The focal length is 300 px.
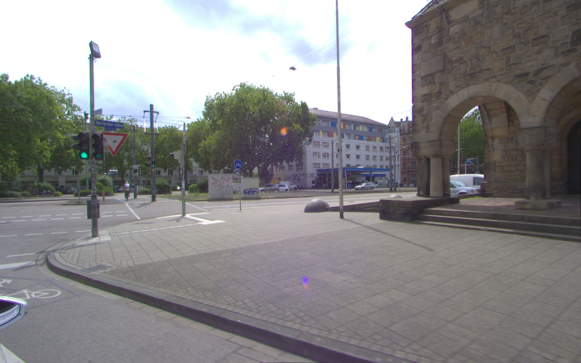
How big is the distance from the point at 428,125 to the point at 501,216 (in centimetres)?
391

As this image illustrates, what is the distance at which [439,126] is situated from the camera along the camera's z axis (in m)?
9.88

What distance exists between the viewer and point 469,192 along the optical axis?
17144 millimetres

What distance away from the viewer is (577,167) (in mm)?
11756

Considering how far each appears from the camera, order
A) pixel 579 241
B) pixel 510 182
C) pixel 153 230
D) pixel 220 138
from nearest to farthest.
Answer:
pixel 579 241
pixel 153 230
pixel 510 182
pixel 220 138

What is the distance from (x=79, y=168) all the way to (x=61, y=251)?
8466 centimetres

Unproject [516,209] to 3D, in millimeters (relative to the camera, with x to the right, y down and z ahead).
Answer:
(6306, 598, 8293)

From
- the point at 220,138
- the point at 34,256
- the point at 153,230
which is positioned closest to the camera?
the point at 34,256

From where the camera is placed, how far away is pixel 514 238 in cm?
647

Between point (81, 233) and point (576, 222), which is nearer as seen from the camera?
point (576, 222)

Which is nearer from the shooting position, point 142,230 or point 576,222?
point 576,222

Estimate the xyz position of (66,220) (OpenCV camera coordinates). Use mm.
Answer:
(-9927, 1447, 13143)

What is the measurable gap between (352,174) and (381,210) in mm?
68269

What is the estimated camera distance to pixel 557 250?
5.46 meters

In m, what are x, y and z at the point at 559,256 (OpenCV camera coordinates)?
(4.57, 1.13, 5.04)

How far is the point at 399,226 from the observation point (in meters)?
8.47

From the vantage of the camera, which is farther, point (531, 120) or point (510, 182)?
point (510, 182)

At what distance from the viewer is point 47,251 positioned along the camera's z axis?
24.6ft

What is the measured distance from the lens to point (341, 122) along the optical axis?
10.4 meters

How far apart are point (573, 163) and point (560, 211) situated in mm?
6641

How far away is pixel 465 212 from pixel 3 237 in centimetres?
1392

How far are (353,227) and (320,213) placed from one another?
14.6ft

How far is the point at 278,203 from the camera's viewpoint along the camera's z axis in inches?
899
